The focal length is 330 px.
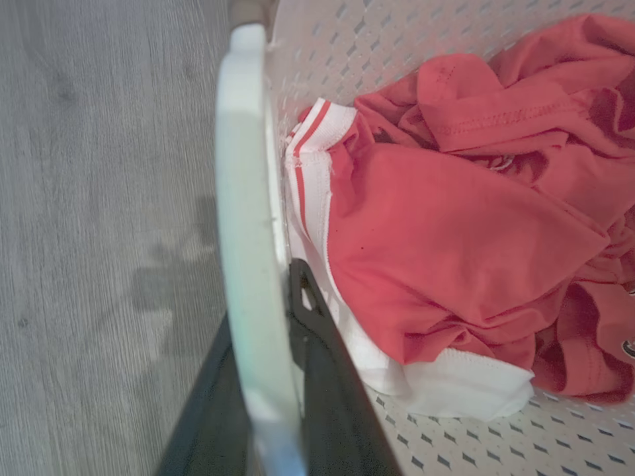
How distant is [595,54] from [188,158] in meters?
0.345

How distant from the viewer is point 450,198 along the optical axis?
170mm

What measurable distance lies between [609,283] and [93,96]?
486mm

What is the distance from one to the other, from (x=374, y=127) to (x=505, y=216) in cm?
8.1

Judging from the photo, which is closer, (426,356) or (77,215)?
(426,356)

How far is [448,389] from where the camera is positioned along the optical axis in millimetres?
183

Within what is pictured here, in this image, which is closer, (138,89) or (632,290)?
(632,290)

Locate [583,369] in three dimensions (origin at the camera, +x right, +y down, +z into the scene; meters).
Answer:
(0.144, 0.071, 0.186)

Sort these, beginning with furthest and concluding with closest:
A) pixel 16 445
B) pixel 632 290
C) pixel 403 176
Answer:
pixel 16 445 > pixel 632 290 > pixel 403 176

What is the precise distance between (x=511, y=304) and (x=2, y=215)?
0.463 meters

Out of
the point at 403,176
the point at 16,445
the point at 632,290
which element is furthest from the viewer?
the point at 16,445

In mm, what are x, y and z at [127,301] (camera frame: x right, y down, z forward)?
(-205, 69, 335)

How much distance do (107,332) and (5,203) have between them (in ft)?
0.588

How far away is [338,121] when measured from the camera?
166mm

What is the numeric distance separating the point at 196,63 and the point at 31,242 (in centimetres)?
27.2

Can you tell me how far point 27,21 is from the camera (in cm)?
32.4

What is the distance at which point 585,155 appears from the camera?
17.7 cm

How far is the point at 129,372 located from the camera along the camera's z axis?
0.333 metres

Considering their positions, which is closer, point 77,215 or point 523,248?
point 523,248

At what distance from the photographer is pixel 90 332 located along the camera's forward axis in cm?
32.6

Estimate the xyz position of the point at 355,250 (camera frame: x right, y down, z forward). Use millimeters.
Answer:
(18, 6, 163)

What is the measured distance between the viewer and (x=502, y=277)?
17.5 cm

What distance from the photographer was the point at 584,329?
0.639 feet
